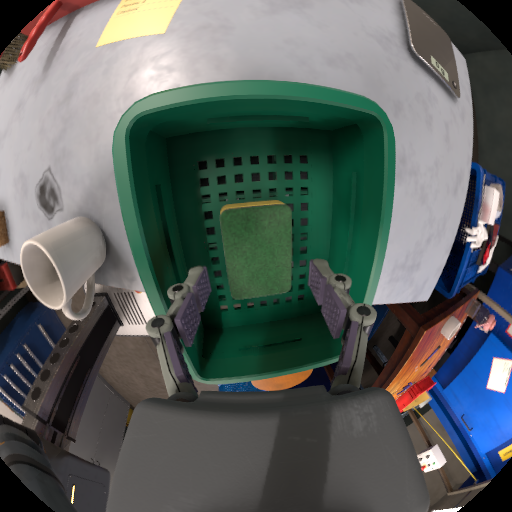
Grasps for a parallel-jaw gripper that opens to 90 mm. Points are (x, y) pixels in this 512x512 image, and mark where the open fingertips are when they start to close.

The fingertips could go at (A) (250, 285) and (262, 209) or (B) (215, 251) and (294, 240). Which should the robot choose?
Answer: B

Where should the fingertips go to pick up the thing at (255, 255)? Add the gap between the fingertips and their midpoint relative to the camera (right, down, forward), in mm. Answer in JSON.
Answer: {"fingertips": [[214, 251], [295, 242]], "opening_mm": 87, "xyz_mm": [0, -10, 207]}

